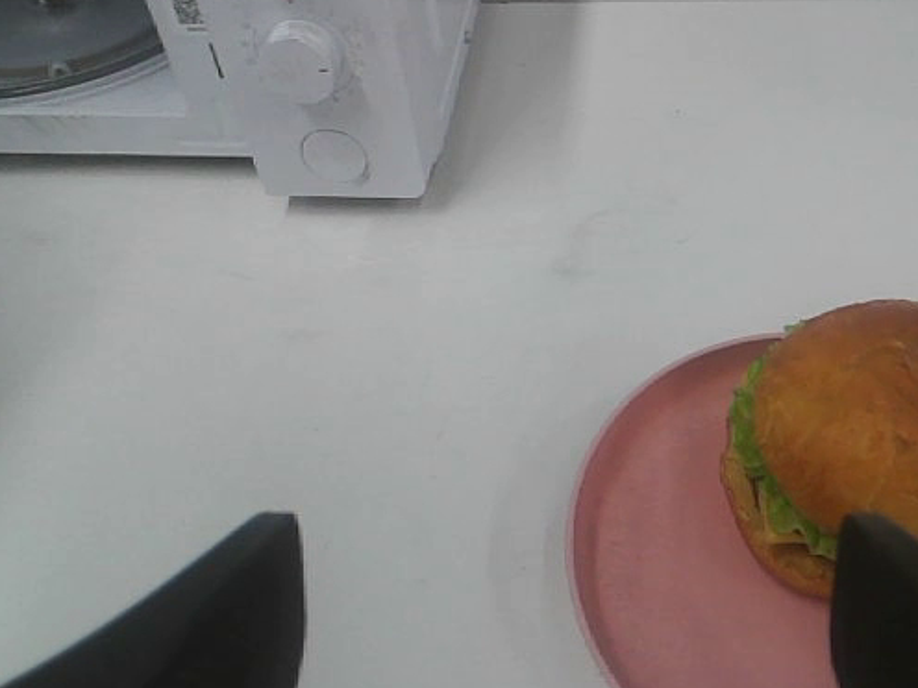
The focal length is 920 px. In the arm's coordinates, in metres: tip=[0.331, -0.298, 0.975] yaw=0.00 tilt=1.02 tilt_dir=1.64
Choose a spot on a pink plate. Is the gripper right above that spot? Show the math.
Pink plate: pixel (663, 576)
Spot straight below the gripper: below the image
Gap right in the image ≈ 0.021 m
Gap up in the image ≈ 0.100 m
Image right, in the arm's axes = (cos(yaw), sin(yaw)) = (cos(0.00), sin(0.00)) = (1.000, 0.000)
Image up, in the arm's axes = (-sin(yaw), cos(yaw)) = (0.000, 1.000)
Move = gap right × image right + gap up × image up = 0.021 × (1.000, 0.000) + 0.100 × (0.000, 1.000) = (0.021, 0.100) m
Goal = tip + move = (0.331, -0.298) + (0.021, 0.100) = (0.352, -0.198) m
Length of the move = √(0.021² + 0.100²) = 0.102 m
Lined up (within 0.02 m)? 0.102 ≥ 0.02, so no
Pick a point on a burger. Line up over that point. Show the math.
Burger: pixel (894, 437)
Spot straight below the gripper: below the image
Gap right in the image ≈ 0.096 m
Gap up in the image ≈ 0.109 m
Image right, in the arm's axes = (cos(yaw), sin(yaw)) = (cos(0.00), sin(0.00)) = (1.000, 0.000)
Image up, in the arm's axes = (-sin(yaw), cos(yaw)) = (0.000, 1.000)
Move = gap right × image right + gap up × image up = 0.096 × (1.000, 0.000) + 0.109 × (0.000, 1.000) = (0.096, 0.109) m
Goal = tip + move = (0.331, -0.298) + (0.096, 0.109) = (0.427, -0.189) m
Length of the move = √(0.096² + 0.109²) = 0.145 m
Lined up before the move (within 0.02 m)? 0.145 ≥ 0.02, so no
